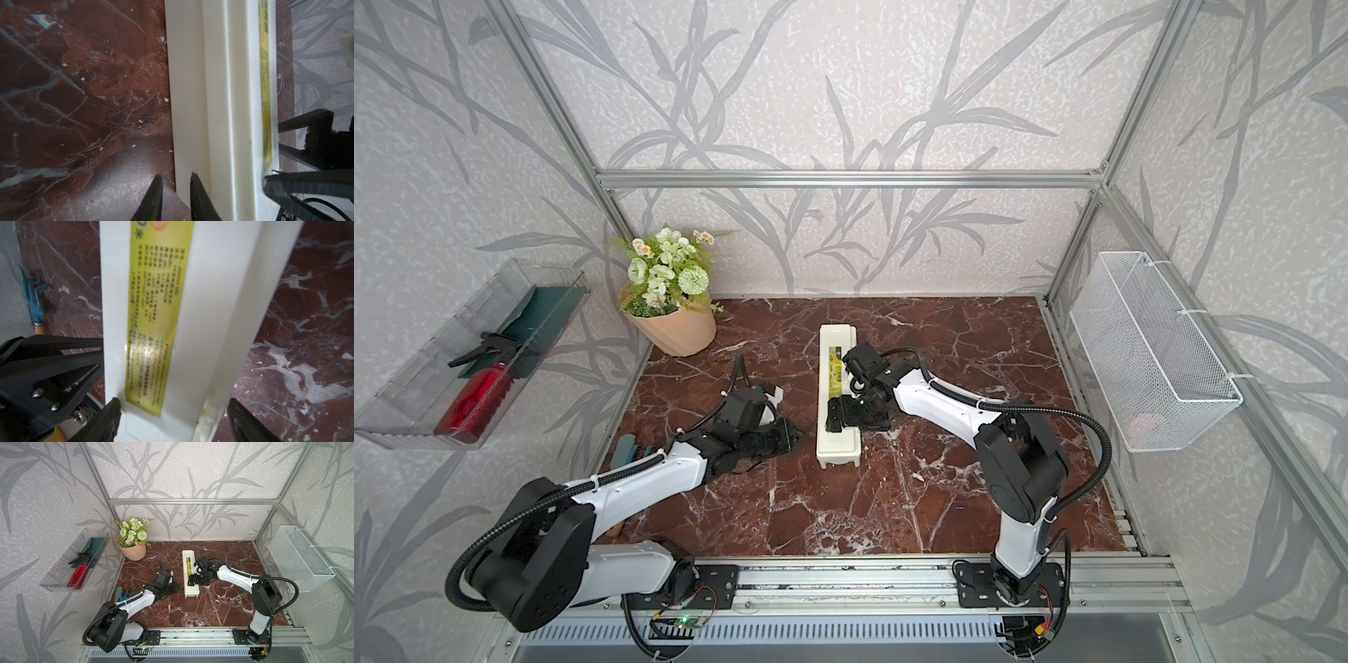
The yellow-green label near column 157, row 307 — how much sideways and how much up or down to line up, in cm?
0.9 centimetres left; 7.0 centimetres up
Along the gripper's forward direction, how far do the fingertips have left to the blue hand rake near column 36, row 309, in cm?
25.2 centimetres
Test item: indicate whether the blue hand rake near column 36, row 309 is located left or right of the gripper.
left
